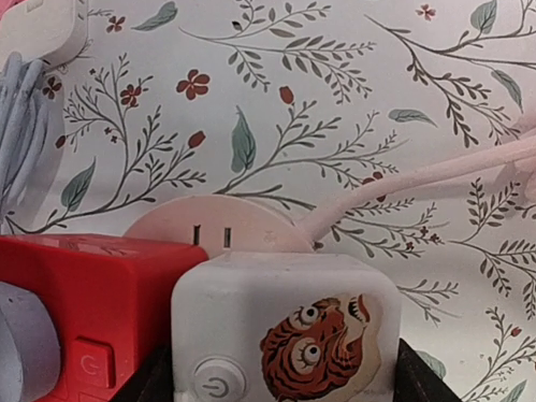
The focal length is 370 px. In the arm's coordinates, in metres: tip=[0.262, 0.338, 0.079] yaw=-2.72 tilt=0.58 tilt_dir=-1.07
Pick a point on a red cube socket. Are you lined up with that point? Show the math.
Red cube socket: pixel (104, 287)
Where the gripper would land: (280, 362)
Offset right in the picture ≈ -0.042 m
Offset up in the picture ≈ 0.024 m
Picture right, in the arm's axes = (cos(yaw), sin(yaw)) = (cos(-2.72), sin(-2.72)) = (-0.912, -0.409)
Picture up, in the arm's axes = (-sin(yaw), cos(yaw)) = (0.409, -0.912)
Move = offset right · picture right + offset up · picture up = -0.042 · (-0.912, -0.409) + 0.024 · (0.409, -0.912) = (0.048, -0.005) m
Target = tip + move = (0.262, 0.338) + (0.048, -0.005) = (0.310, 0.333) m
Length of the move = √(0.048² + (-0.005)²) = 0.048 m
Lined up (within 0.02 m)? 0.048 ≥ 0.02, so no
